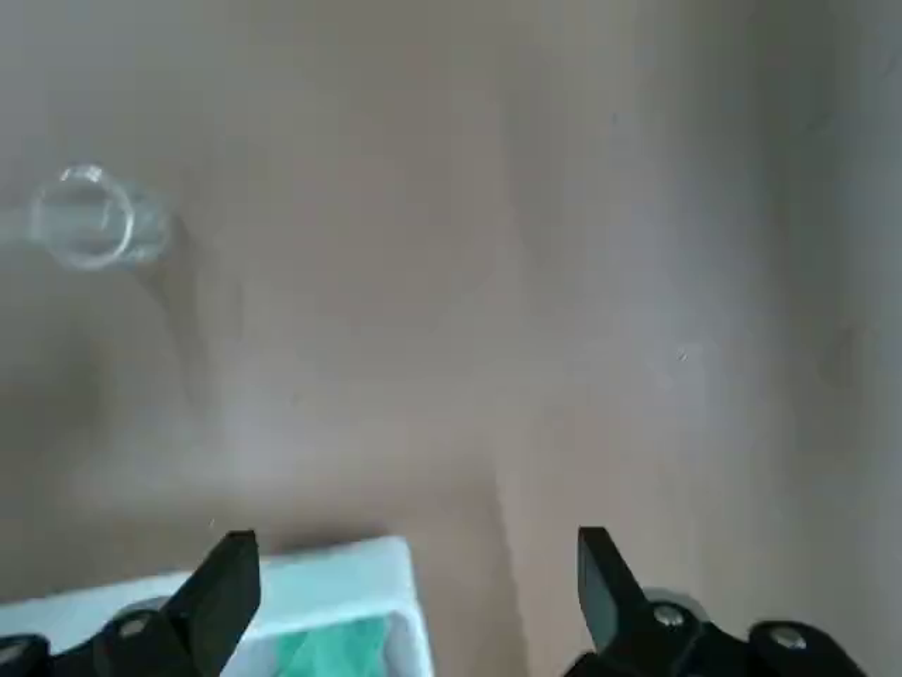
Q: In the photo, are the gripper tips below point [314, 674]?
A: No.
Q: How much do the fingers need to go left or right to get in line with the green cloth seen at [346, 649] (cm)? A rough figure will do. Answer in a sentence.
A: It's 6 cm left.
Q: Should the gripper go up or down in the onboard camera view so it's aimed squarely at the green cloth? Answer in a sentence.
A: Camera frame says down.
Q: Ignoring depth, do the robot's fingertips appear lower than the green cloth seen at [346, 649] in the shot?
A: No.
